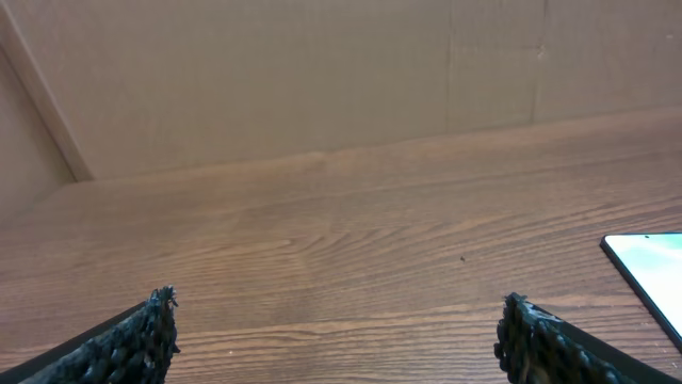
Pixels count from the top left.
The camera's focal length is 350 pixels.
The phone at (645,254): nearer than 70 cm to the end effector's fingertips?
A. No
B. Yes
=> B
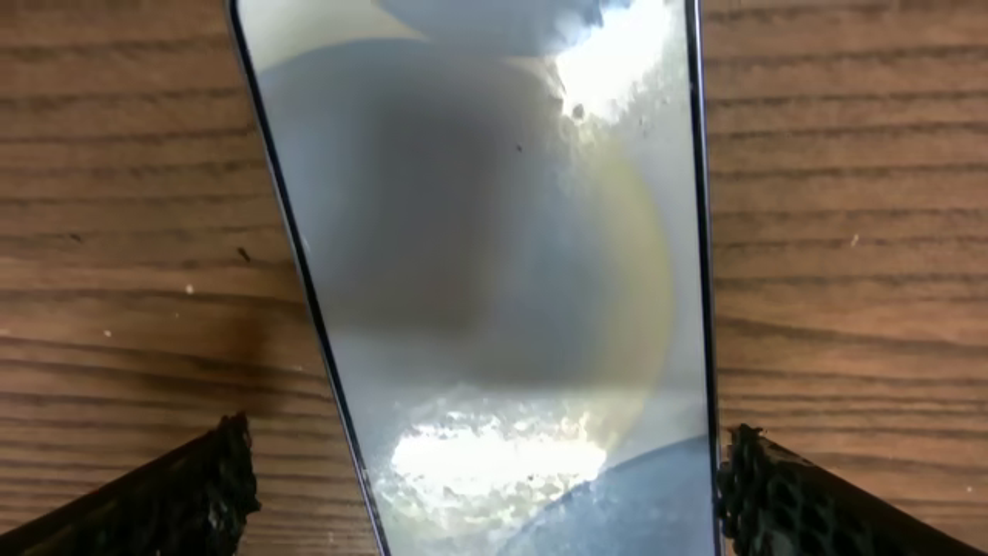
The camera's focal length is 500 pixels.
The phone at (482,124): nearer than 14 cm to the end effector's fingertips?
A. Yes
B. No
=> A
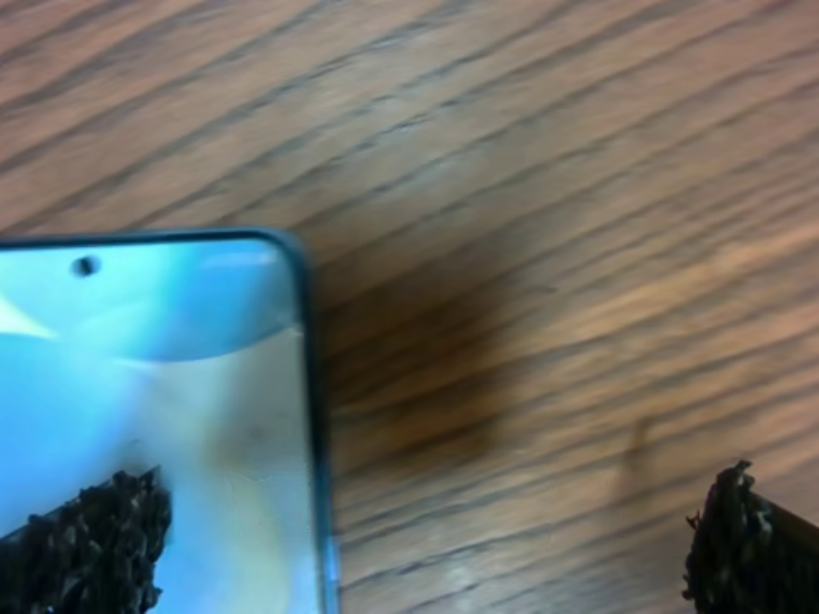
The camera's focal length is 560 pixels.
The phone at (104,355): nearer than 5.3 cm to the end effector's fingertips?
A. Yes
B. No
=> B
